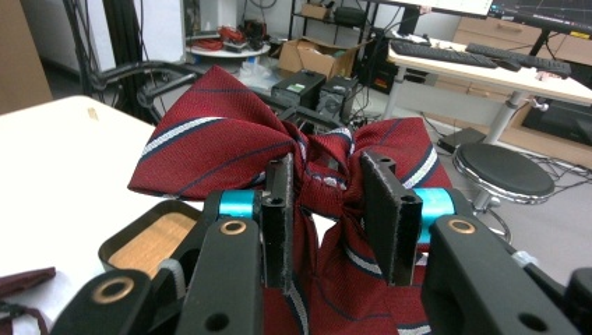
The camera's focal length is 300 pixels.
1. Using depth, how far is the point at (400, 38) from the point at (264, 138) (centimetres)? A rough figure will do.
Roughly 154 centimetres.
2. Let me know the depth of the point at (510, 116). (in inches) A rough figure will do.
Roughly 61 inches.
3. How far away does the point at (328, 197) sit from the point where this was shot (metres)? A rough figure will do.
Roughly 0.10 metres.
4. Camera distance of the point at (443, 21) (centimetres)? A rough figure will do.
Roughly 216 centimetres.
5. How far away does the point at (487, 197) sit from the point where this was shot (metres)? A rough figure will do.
Roughly 1.13 metres.
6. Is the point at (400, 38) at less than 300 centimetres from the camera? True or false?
True.
